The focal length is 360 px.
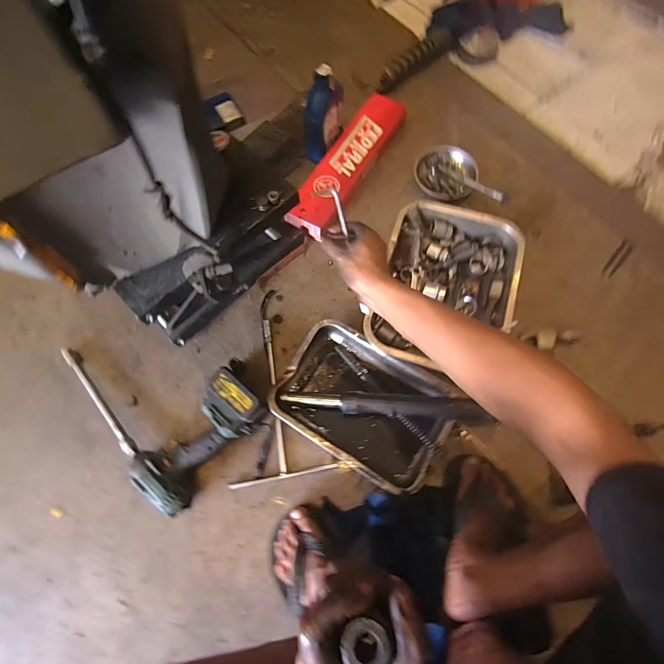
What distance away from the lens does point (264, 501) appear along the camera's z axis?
2.159 ft

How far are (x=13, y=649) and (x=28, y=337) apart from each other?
557 mm

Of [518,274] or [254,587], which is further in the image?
[518,274]

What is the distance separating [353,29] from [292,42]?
205 mm

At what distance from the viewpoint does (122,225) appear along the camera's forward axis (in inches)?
21.56

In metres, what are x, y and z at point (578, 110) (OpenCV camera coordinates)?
(0.721, -0.648, 1.055)

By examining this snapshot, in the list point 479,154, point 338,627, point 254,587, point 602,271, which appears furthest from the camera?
point 479,154

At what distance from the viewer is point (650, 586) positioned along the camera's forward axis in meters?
0.20

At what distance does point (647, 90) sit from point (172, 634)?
180.1cm

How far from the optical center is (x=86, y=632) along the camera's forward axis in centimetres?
61.8

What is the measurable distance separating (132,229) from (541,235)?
0.86 m

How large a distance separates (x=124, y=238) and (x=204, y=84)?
28.07 inches

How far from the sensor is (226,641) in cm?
58.6

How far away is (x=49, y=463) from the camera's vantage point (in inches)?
27.36

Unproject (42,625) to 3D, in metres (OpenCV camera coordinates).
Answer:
(-0.491, 0.497, 0.610)

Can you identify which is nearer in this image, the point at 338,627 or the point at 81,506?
the point at 338,627

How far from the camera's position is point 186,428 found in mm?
700

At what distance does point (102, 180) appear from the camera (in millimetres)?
494

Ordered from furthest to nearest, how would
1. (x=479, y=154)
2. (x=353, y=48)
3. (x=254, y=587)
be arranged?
(x=353, y=48) > (x=479, y=154) > (x=254, y=587)

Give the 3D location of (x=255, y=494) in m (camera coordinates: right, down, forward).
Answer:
(-0.141, 0.299, 0.661)

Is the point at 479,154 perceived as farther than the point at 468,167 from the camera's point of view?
Yes

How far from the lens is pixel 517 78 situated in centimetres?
109.4

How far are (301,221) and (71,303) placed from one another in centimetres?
55.2
